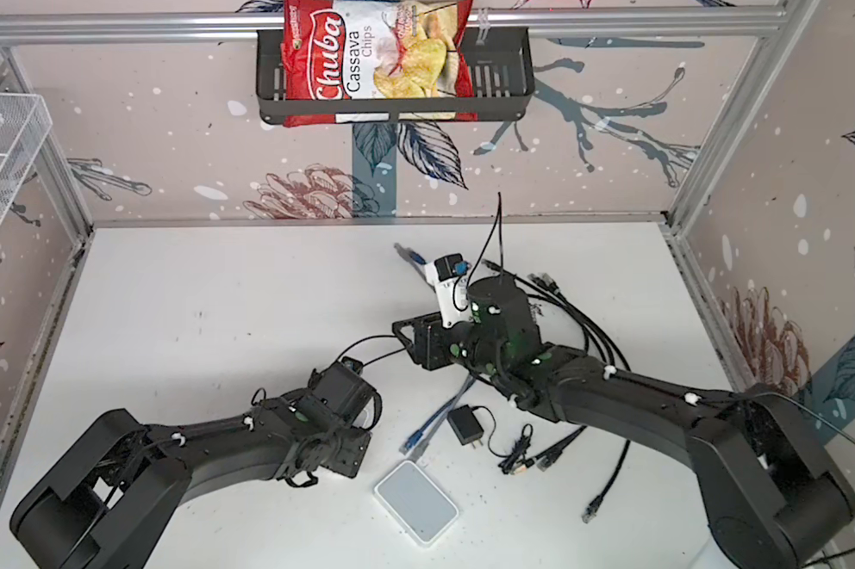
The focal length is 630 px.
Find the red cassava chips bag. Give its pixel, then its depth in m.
(333, 46), 0.907 m
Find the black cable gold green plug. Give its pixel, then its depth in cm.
(537, 280), 114.2 cm
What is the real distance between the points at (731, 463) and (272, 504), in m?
0.599
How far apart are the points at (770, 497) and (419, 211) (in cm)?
88.3
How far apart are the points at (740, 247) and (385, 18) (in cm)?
75.7
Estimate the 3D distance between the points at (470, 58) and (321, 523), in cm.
70.6
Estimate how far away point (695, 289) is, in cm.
117.4
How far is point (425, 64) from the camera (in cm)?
90.8
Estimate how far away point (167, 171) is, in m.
1.205
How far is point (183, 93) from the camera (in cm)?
109.3
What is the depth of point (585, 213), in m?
1.302
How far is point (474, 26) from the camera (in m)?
0.930
